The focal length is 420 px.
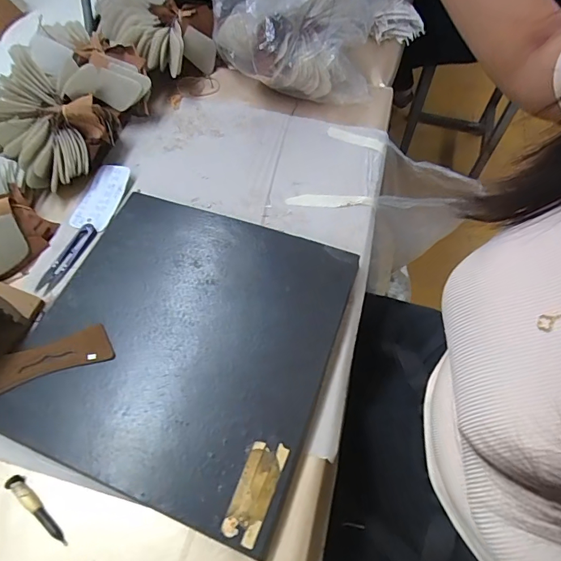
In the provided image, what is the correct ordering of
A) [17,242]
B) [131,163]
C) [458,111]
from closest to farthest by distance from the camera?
[17,242]
[131,163]
[458,111]

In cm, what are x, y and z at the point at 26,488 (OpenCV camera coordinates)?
(-23.4, 19.0, 39.8)

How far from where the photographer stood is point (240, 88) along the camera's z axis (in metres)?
0.66

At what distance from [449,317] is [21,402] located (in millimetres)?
407

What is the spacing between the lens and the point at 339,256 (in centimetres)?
48.6

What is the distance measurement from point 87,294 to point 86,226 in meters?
0.11

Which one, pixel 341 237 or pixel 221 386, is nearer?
pixel 221 386

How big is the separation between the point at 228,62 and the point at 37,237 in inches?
16.45

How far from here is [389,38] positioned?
0.72 meters

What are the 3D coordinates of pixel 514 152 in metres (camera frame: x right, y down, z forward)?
(0.722, -0.399, 1.259)

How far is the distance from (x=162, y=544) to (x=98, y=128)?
48.5cm

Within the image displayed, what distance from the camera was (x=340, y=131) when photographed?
0.61 m

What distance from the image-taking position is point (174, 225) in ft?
1.68

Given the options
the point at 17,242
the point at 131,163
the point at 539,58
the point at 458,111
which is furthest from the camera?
the point at 458,111

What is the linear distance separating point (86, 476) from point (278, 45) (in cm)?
56.3

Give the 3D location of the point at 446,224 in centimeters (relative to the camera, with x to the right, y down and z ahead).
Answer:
(27.8, -9.5, 69.1)

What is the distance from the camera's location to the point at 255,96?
64.7 cm

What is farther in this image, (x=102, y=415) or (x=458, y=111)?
(x=458, y=111)

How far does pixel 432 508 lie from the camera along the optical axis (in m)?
0.41

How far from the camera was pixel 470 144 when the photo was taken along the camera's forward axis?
1.48 metres

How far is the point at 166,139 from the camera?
60.3 centimetres

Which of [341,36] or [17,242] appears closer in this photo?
[17,242]

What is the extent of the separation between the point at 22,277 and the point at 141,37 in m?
0.38
